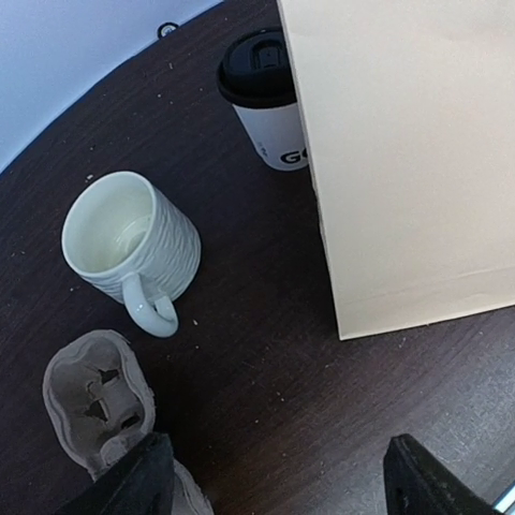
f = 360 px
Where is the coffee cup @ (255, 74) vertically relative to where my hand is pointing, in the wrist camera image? Up by 11.7 centimetres.
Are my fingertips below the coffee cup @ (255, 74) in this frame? Yes.
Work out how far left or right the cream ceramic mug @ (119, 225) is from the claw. Left by 14.8 centimetres.
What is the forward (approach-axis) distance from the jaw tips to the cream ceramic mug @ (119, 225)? 23.6 centimetres.
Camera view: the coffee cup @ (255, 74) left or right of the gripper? Left.
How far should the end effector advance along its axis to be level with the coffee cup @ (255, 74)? 20.6 centimetres.
